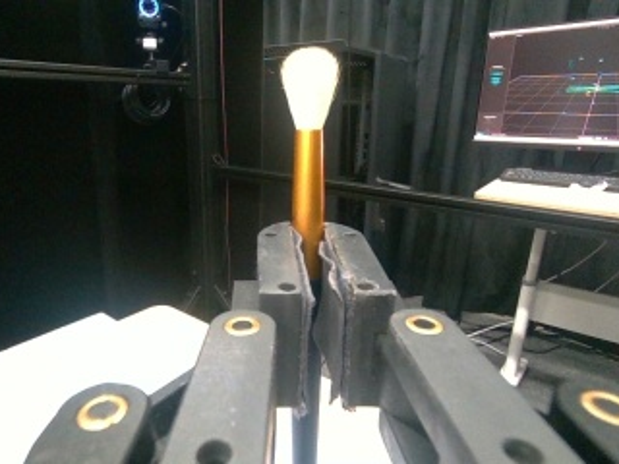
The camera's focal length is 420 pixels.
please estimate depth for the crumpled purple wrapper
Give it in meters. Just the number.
can't see any crumpled purple wrapper
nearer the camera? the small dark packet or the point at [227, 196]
no small dark packet in this image
